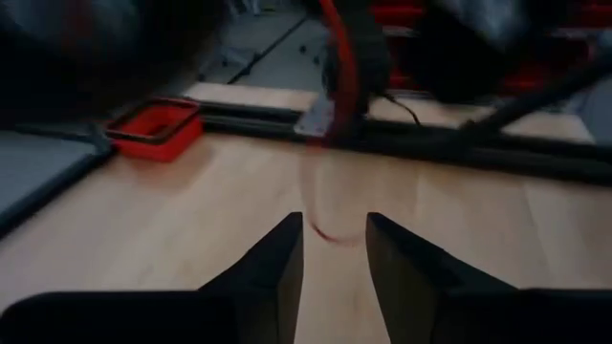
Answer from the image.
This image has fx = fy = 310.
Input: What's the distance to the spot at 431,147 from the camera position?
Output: Somewhere near 427 mm.
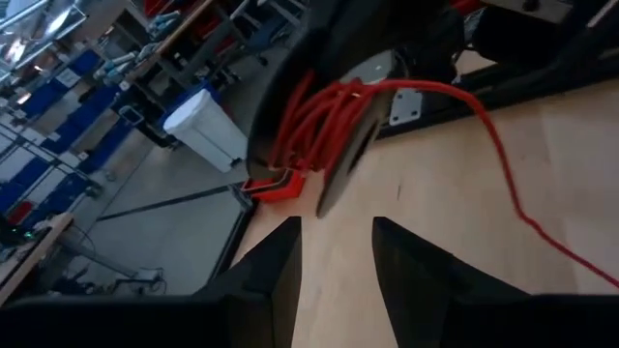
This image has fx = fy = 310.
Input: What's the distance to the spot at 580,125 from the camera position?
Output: Somewhere near 337 mm.
